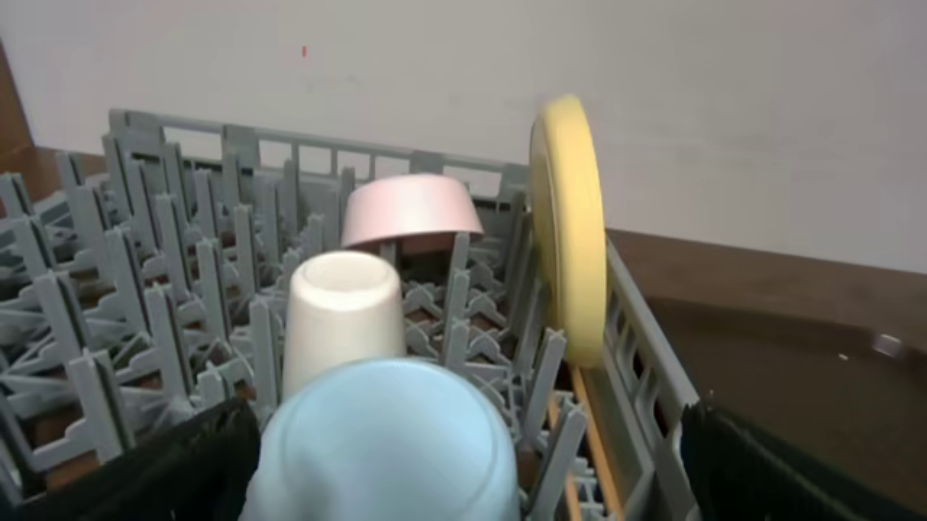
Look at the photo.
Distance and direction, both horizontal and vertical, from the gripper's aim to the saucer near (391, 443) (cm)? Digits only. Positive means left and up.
(2.8, -6.6)

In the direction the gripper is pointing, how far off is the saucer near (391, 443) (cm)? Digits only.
5.7

